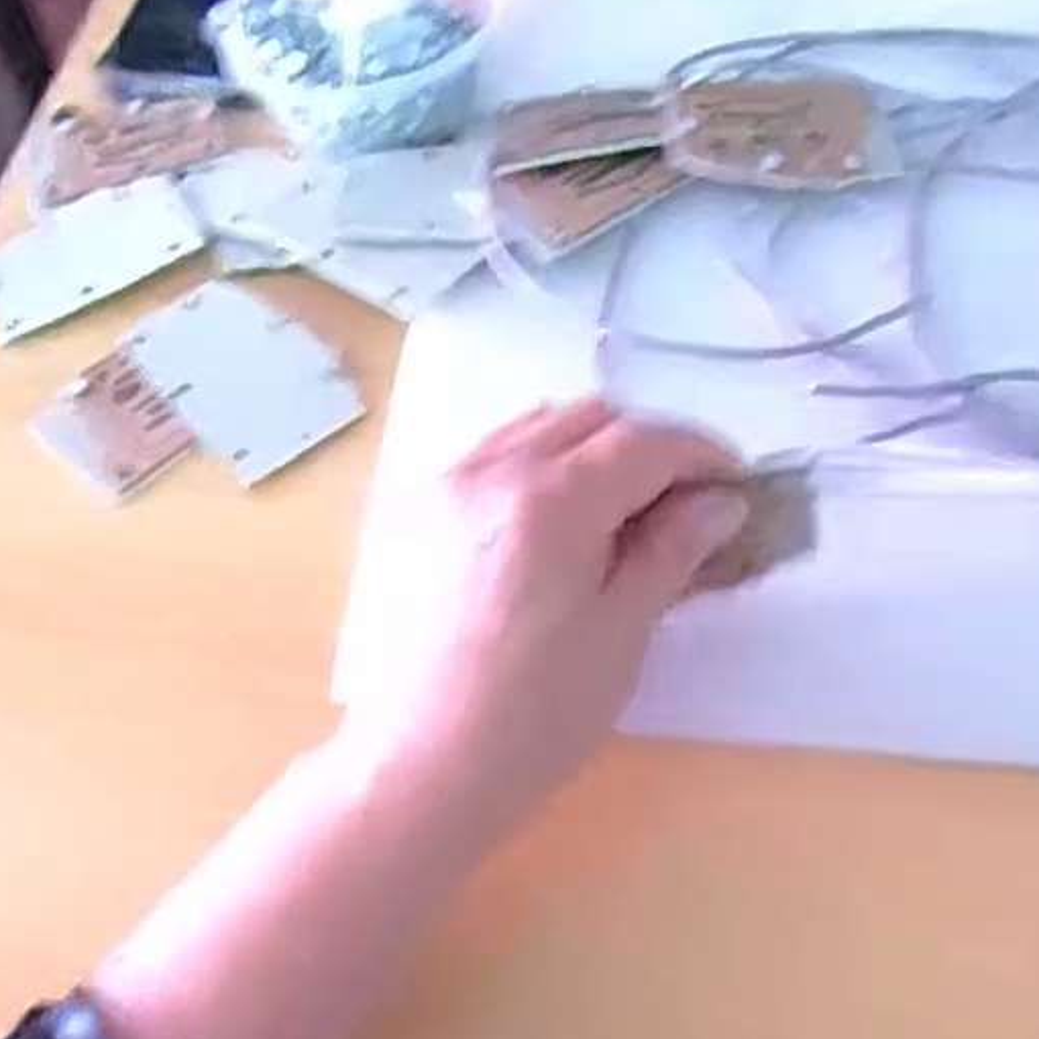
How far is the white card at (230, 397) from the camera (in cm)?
43.6
